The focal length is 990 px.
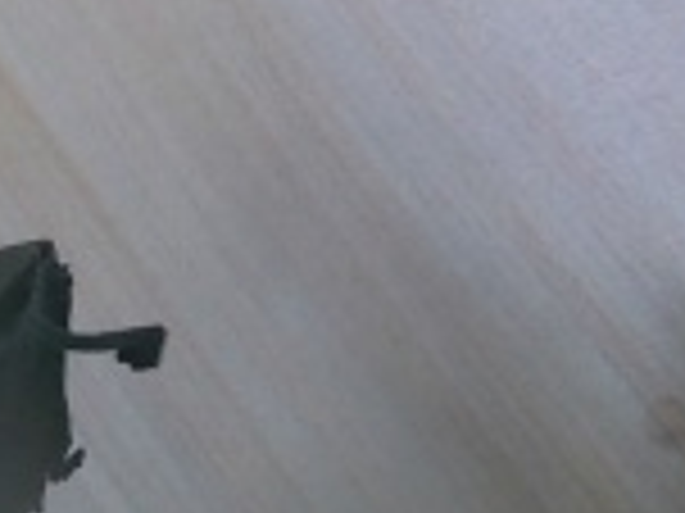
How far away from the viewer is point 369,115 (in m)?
0.137

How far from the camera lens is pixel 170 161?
0.143 metres

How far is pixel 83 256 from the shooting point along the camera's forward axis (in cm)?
14.4

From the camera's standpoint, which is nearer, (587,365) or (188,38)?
(587,365)

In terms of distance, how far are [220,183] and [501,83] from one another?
0.042 m

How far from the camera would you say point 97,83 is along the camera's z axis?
0.148 m

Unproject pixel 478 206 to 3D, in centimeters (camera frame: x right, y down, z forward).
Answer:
(1.8, -0.7, 13.2)

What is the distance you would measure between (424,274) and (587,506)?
36 millimetres

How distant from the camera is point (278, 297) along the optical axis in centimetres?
13.6

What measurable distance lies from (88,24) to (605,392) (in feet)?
0.305

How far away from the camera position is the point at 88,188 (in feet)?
0.479

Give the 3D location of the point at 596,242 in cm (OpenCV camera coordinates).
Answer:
(3.3, -0.2, 12.8)

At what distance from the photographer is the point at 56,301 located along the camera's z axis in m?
0.095

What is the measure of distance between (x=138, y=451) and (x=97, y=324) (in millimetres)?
19

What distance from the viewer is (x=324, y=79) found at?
0.458 ft

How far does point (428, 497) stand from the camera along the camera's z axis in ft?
0.420

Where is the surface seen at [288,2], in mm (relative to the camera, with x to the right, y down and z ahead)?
(-8, -37, 143)

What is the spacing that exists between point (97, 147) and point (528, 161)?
63mm

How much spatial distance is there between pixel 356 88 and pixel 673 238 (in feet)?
0.154
